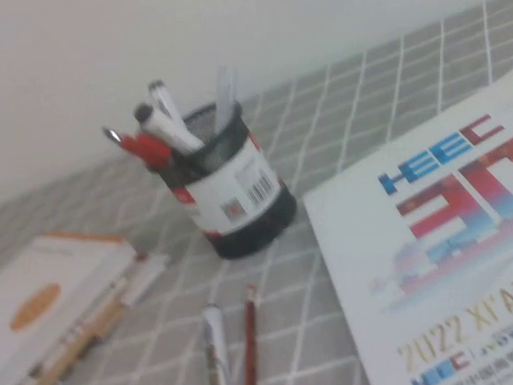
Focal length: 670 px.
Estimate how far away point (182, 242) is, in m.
0.63
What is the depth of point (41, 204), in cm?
91.8
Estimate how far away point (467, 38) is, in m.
0.70
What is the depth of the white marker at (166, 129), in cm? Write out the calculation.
Physical span ≈ 5.4 cm
Opposite edges: (134, 110), (198, 149)
Span in the image = √((198 − 134)² + (149 − 110)²) = 75 px
Distance from the camera = focal length × physical span ÷ span in the image = 670 × 5.4 ÷ 75 = 48.2 cm
